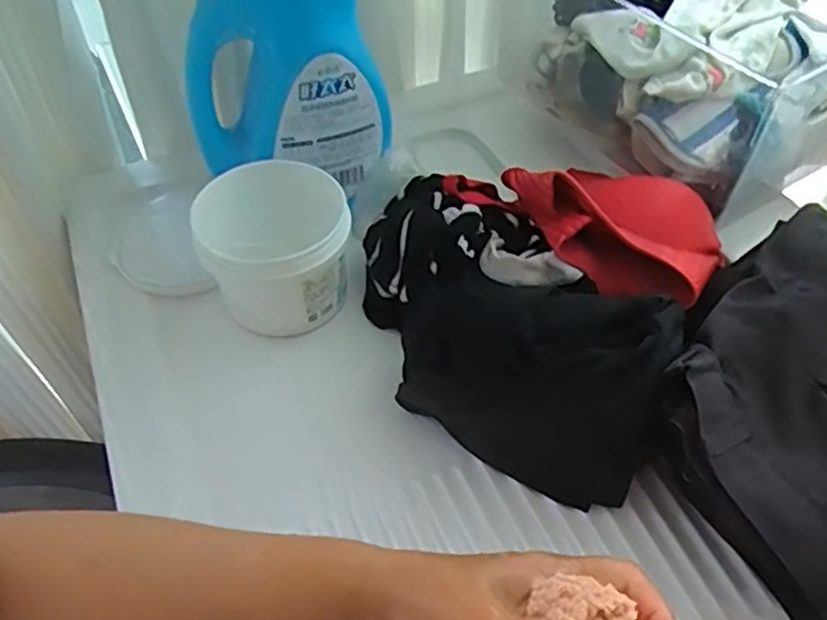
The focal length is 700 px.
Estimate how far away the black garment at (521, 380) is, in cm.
50.4
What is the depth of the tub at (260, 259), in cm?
60.4
